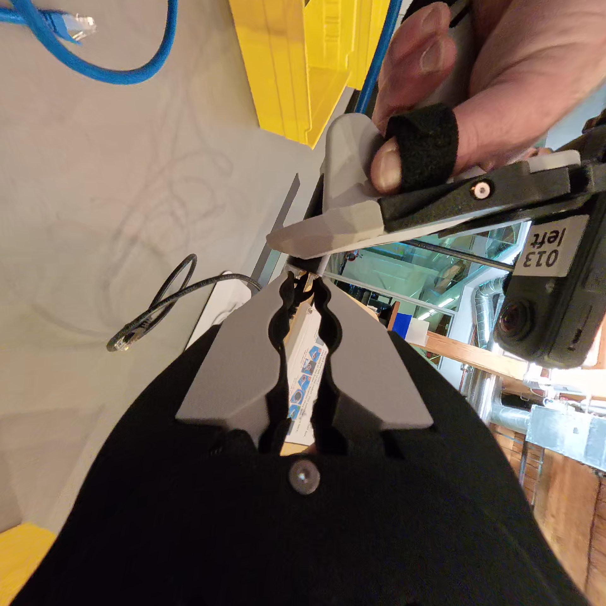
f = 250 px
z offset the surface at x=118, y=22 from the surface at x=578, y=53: 11.7 centimeters
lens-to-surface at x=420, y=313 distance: 483.2 centimeters
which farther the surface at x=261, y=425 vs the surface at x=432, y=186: the surface at x=432, y=186
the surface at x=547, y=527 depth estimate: 224.2 centimeters
